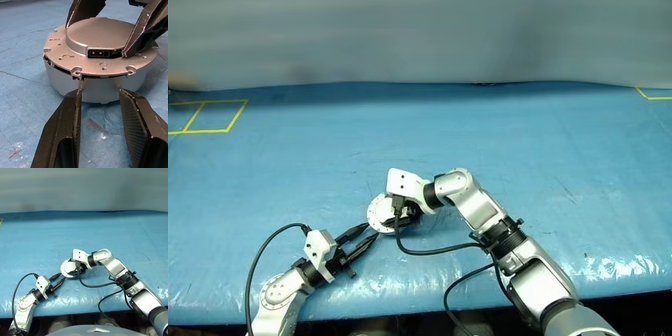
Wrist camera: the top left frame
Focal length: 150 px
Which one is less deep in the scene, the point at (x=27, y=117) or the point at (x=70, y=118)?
The point at (x=70, y=118) is closer to the camera.
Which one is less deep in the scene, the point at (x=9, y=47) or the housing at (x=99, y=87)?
The housing at (x=99, y=87) is closer to the camera.
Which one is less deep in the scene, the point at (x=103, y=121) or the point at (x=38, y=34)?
The point at (x=103, y=121) is closer to the camera.
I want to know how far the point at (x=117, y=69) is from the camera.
I'd say 9.4 cm.
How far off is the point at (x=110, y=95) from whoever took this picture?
I'd say 10.3 cm.
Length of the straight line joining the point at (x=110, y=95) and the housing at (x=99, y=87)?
The distance is about 1.2 cm.
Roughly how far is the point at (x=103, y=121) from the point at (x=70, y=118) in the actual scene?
Somewhere around 4.6 cm.
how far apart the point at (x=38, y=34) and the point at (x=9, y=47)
Somewhere around 5.3 cm.
